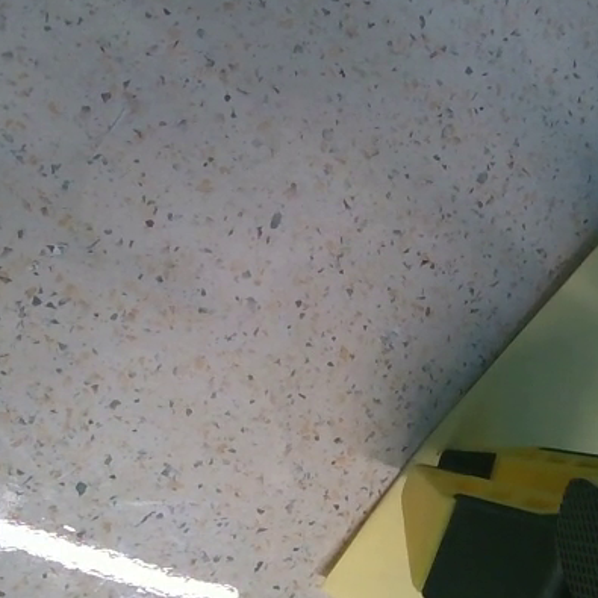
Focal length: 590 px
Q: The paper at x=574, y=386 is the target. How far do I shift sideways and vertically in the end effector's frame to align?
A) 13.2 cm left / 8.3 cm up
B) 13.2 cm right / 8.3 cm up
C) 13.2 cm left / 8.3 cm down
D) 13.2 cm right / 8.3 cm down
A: D)
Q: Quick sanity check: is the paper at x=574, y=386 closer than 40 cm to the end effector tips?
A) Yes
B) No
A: A)
